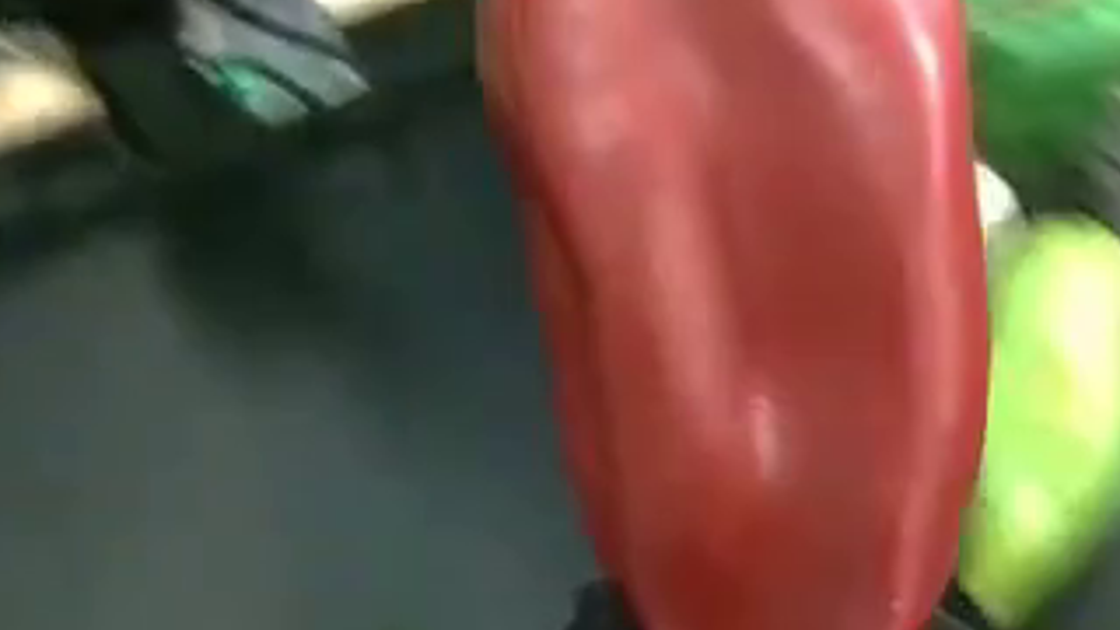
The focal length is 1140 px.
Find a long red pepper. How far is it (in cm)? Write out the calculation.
Pixel: (736, 365)
Edges: (566, 443), (984, 406)
Span in pixels = √((984 − 566)² + (443 − 406)²) = 420 px
Actual span ≈ 3.3 cm
Distance = focal length × actual span ÷ span in pixels = 1140 × 3.3 ÷ 420 = 9.0 cm
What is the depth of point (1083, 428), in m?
0.305
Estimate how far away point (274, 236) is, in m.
0.489
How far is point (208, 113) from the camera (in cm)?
50.9
